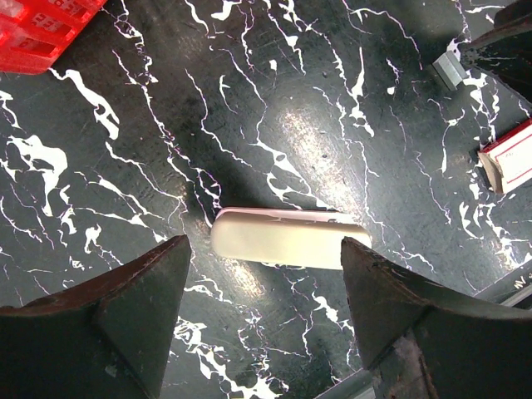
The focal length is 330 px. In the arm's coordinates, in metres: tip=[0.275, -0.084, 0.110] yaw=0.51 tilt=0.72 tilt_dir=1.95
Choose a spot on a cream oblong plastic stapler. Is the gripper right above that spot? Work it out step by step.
Cream oblong plastic stapler: at (303, 238)
Spot straight below the gripper: (253, 217)
Gap right in the image: about 0.031 m
Gap up in the image: about -0.012 m
Image right, in the arm's axes = (cos(yaw), sin(yaw)) = (cos(0.51), sin(0.51)) = (0.873, 0.488)
Image up, in the arm's axes = (-sin(yaw), cos(yaw)) = (-0.488, 0.873)
Move = gap right * image right + gap up * image up = 0.031 * (0.873, 0.488) + (-0.012) * (-0.488, 0.873) = (0.033, 0.005) m
Target = tip + move = (0.275, -0.084) + (0.033, 0.005) = (0.308, -0.079) m
Length of the move = sqrt(0.033^2 + 0.005^2) = 0.033 m
Lined up (within 0.02 m)? 0.033 >= 0.02, so no
